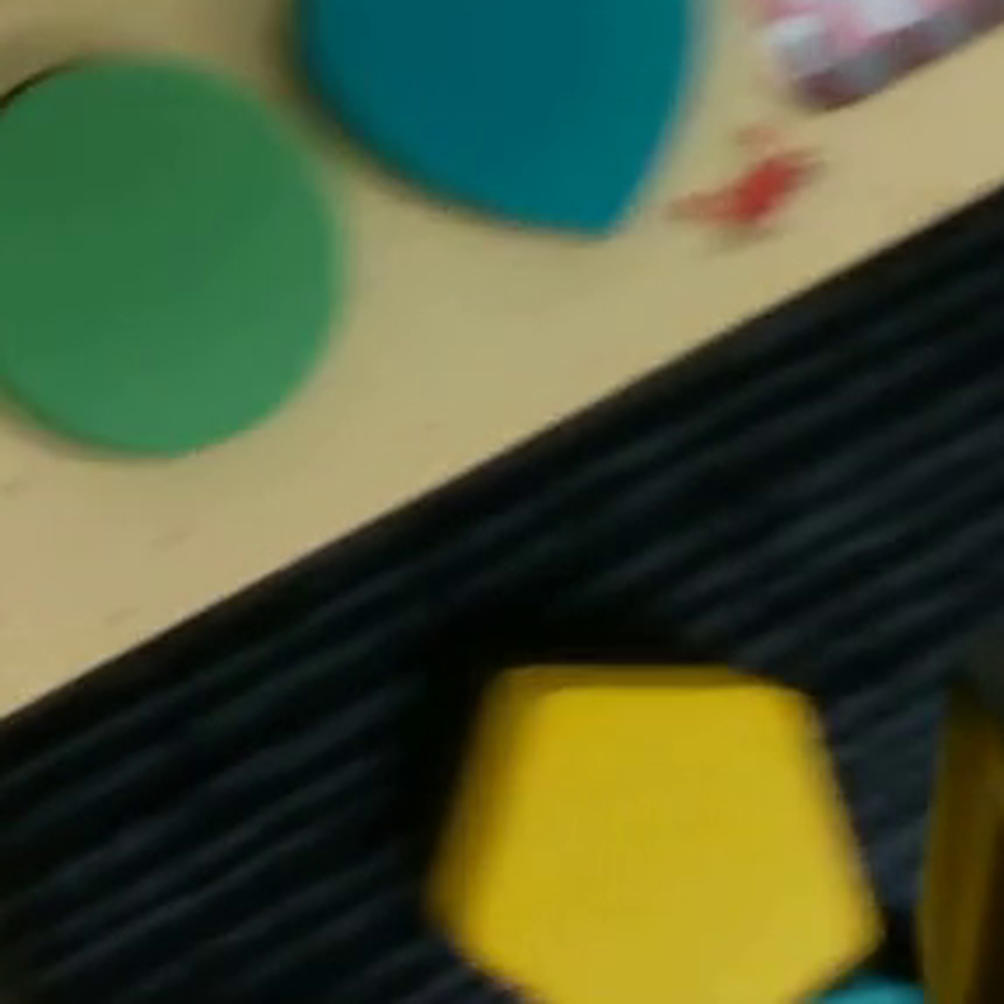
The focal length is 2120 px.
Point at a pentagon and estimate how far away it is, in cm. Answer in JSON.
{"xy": [655, 869], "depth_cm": 17.6}
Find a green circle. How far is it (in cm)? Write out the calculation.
Pixel: (134, 253)
Edges: (47, 75), (227, 435)
Size in the image = sqrt((227 - 47)^2 + (435 - 75)^2) = 402 px
Actual size: about 3.3 cm
Depth = focal length * actual size / size in the image = 2120 * 3.3 / 402 = 17.4 cm
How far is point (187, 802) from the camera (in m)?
0.177
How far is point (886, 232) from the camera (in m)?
0.191
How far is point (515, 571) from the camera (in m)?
0.184
